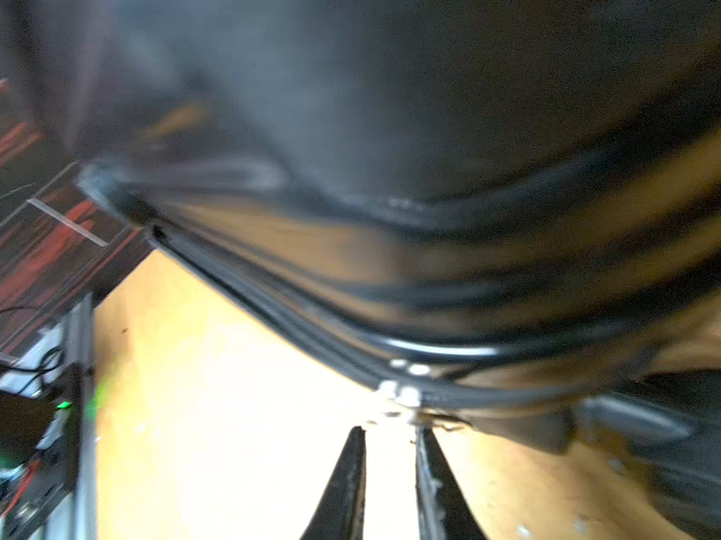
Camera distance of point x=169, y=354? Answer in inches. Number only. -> 13.3
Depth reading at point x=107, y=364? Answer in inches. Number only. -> 15.6
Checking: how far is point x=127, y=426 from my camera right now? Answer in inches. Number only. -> 12.0
